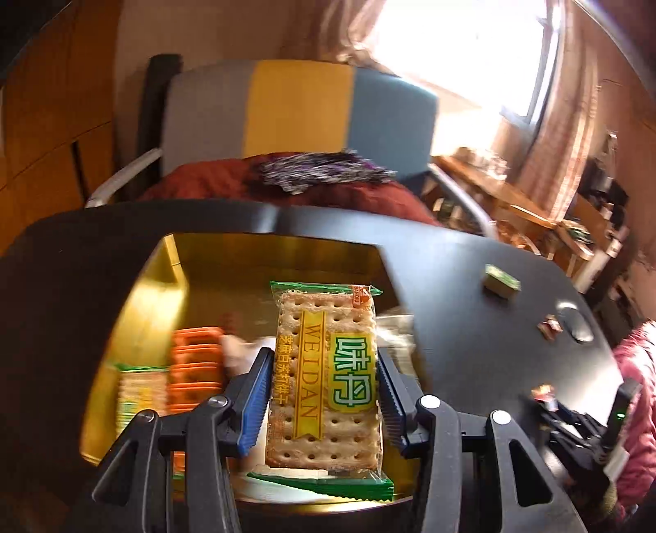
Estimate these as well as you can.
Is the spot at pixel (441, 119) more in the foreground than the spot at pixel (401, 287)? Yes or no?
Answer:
No.
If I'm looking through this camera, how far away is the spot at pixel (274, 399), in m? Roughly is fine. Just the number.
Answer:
0.09
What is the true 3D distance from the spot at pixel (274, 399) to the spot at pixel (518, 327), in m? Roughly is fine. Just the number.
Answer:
0.42
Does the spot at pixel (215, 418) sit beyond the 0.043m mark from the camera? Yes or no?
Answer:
Yes.
